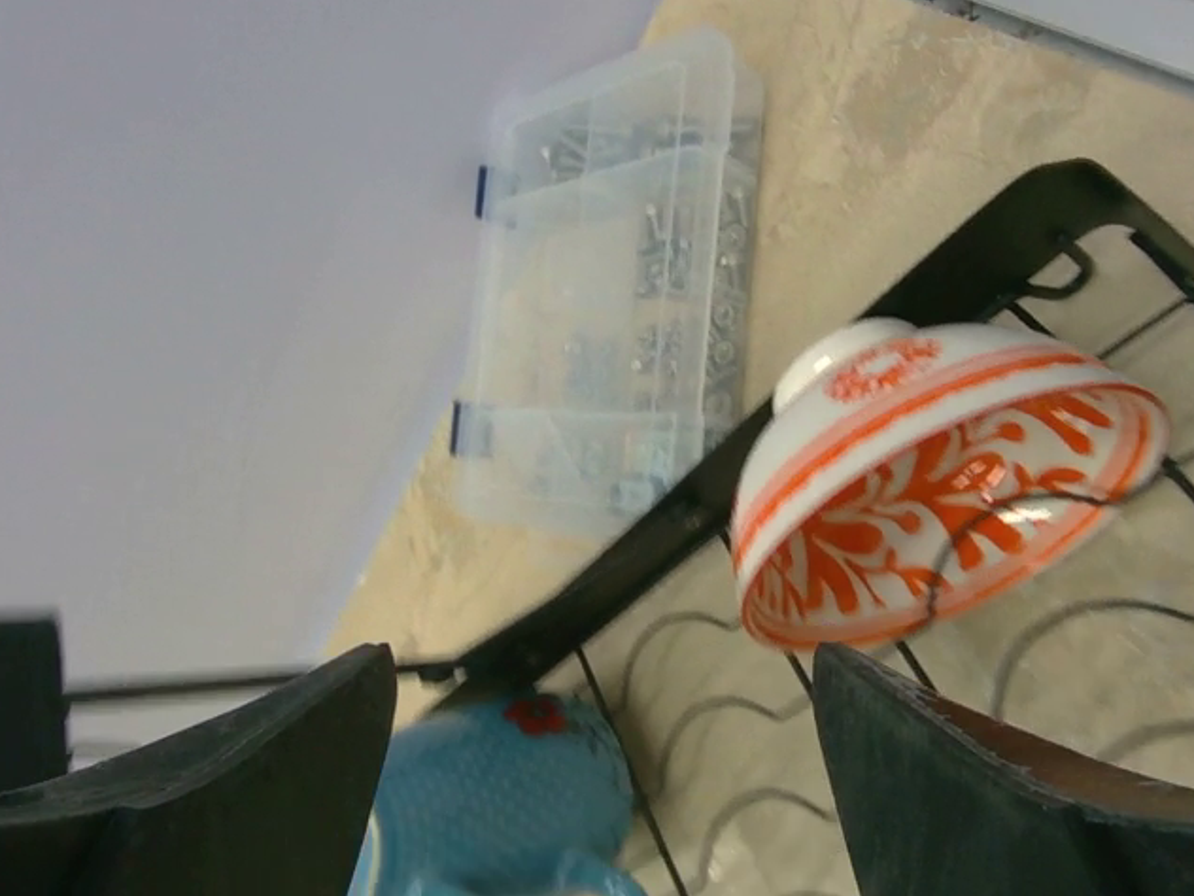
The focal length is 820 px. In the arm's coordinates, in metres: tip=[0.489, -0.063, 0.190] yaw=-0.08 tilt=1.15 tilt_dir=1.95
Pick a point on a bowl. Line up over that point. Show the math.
Bowl: at (928, 492)
Going straight down, the gripper lands at: (936, 644)
Error right in the picture ≈ 0.004 m
Error up in the picture ≈ 0.046 m
Picture right, in the arm's axes = (cos(yaw), sin(yaw)) = (cos(-0.08), sin(-0.08)) = (0.997, -0.080)
Picture up, in the arm's axes = (-sin(yaw), cos(yaw)) = (0.080, 0.997)
Move = error right × picture right + error up × picture up = 0.004 × (0.997, -0.080) + 0.046 × (0.080, 0.997) = (0.008, 0.046) m
New position = tip + move = (0.489, -0.063) + (0.008, 0.046) = (0.497, -0.017) m
Distance to move = √(0.008² + 0.046²) = 0.047 m
Lined up before the move (within 0.02 m)? 0.047 ≥ 0.02, so no
